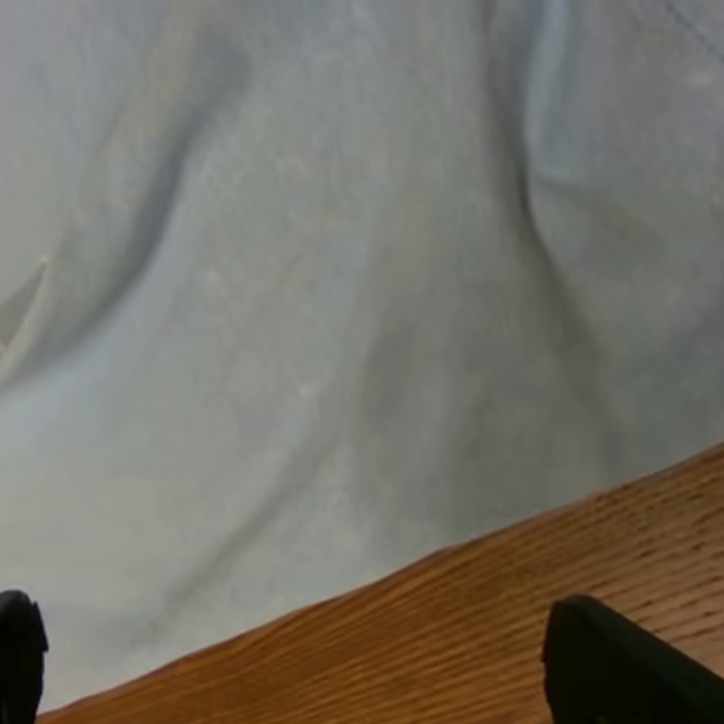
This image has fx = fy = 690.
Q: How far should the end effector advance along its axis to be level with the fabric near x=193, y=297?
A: 11.4 centimeters
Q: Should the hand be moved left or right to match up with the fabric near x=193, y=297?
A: left
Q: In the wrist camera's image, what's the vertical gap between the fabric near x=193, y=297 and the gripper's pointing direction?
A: 1.1 centimeters up
